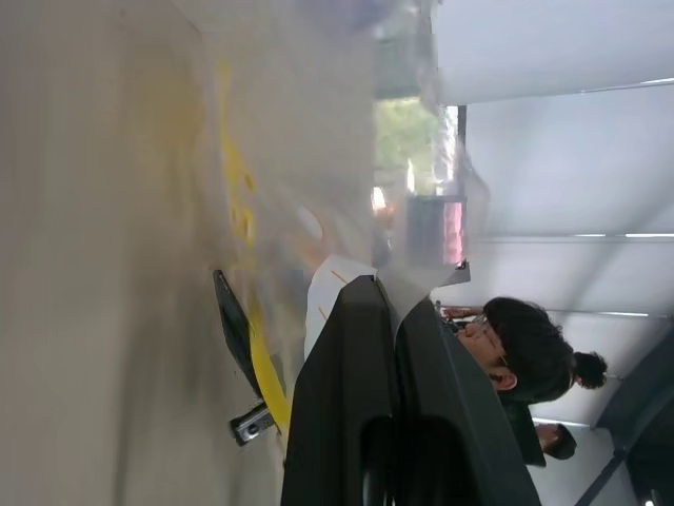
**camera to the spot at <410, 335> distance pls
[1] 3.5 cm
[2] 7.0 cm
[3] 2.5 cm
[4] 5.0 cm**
[2]

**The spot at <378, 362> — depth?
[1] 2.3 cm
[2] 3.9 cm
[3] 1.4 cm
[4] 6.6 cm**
[4]

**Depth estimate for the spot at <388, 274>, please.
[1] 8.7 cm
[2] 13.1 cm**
[1]

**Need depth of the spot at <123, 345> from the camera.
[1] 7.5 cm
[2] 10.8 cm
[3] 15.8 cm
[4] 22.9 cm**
[3]

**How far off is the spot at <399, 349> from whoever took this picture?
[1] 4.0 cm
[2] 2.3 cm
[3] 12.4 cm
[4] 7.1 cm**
[4]

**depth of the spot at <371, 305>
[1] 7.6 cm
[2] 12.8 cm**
[1]

